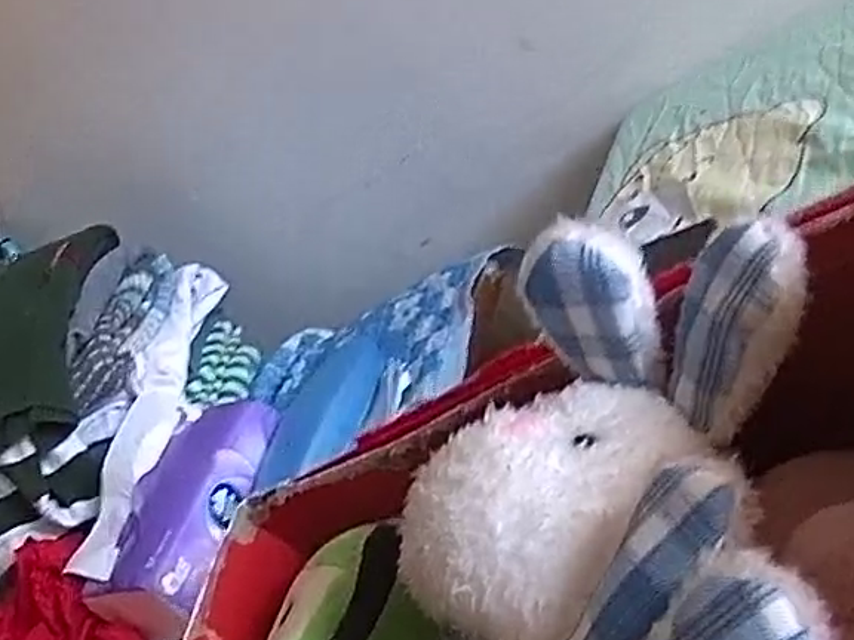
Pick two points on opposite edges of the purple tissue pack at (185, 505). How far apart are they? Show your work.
True size ≈ 15.6 cm
Edges: (130, 624), (234, 402)
Size in pixels = √((234 - 130)² + (624 - 402)²) = 245 px
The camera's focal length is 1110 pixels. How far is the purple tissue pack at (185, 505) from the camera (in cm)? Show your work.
Depth = focal length × true size / size in pixels = 1110 × 15.6 / 245 = 70.7 cm
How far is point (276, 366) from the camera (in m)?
0.86
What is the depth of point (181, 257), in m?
0.95
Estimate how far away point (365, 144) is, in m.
0.80
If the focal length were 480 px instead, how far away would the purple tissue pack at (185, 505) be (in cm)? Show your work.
Depth = focal length × true size / size in pixels = 480 × 15.6 / 245 = 30.6 cm
